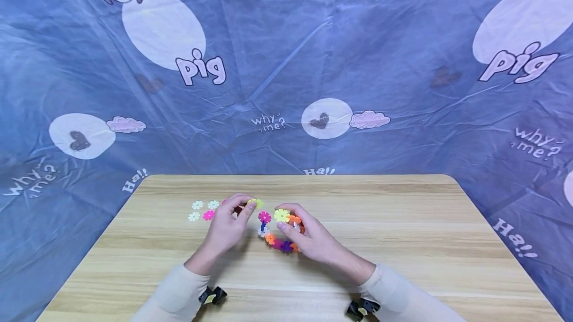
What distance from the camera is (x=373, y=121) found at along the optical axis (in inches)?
20.42

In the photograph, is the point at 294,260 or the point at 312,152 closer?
the point at 294,260

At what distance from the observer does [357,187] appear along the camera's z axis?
0.628 m

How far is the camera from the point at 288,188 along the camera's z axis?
2.132 feet

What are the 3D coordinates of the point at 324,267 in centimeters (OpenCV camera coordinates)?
(9.5, 26.9, 47.0)

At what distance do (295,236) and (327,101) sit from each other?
0.340m

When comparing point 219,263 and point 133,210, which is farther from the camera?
point 133,210

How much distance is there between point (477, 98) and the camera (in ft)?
1.484

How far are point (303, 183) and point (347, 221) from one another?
0.179 meters

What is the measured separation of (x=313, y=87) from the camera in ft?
1.534

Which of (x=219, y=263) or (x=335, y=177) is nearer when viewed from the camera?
(x=219, y=263)

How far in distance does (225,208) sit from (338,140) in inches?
14.12

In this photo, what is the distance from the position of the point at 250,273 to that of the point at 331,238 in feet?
0.708

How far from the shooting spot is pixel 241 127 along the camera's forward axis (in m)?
0.555

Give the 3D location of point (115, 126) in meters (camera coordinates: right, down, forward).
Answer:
(-0.428, -0.098, 0.533)

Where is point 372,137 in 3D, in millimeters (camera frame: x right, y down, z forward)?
(244, -72, 560)

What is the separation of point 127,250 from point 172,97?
42.3 cm

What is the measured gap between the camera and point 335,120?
20.77 inches

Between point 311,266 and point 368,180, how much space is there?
12.88 inches

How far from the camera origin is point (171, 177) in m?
0.698

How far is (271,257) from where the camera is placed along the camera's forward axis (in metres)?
0.489

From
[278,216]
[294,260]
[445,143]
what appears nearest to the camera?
[278,216]

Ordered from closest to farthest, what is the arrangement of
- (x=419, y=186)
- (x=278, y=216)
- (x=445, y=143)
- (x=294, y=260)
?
(x=278, y=216), (x=294, y=260), (x=445, y=143), (x=419, y=186)
